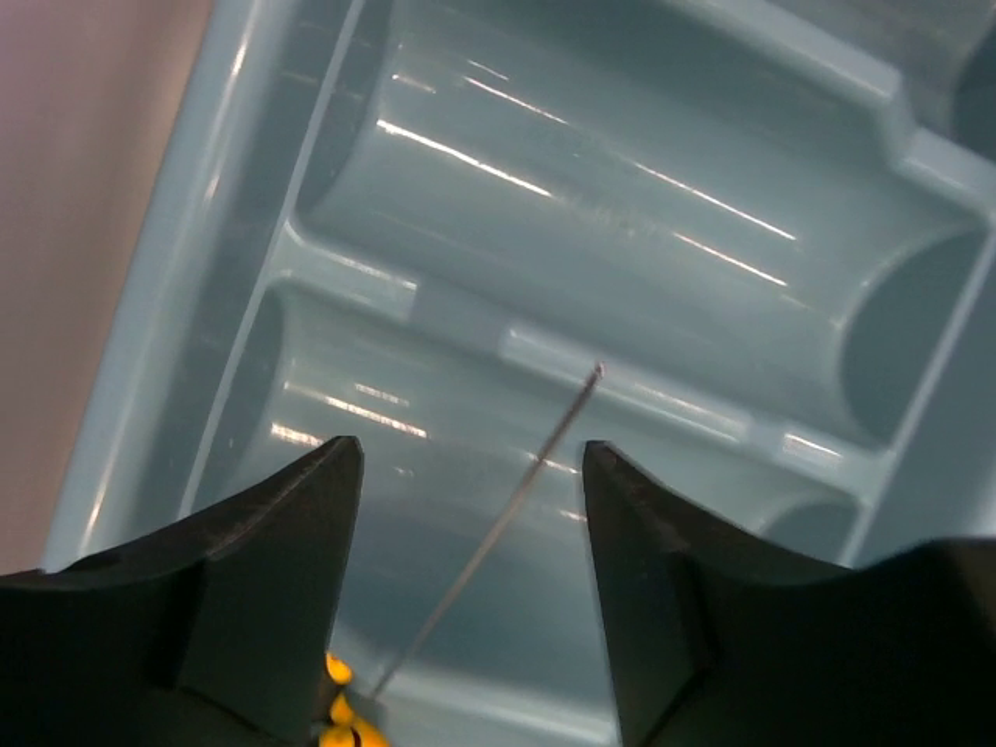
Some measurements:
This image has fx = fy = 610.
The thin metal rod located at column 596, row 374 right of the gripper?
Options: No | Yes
Yes
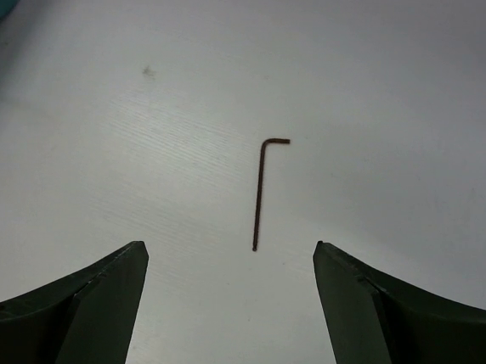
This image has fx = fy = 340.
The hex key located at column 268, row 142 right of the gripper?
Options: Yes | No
Yes
